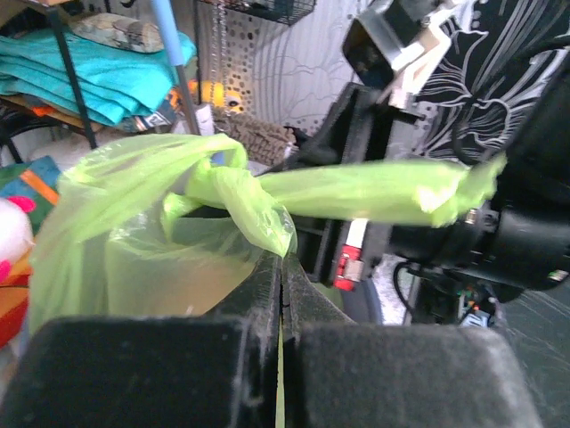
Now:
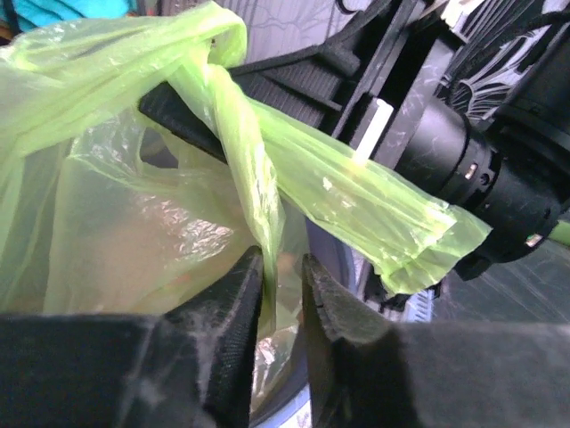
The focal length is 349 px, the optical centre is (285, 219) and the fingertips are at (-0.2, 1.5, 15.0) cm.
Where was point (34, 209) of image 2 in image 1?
[97, 282]
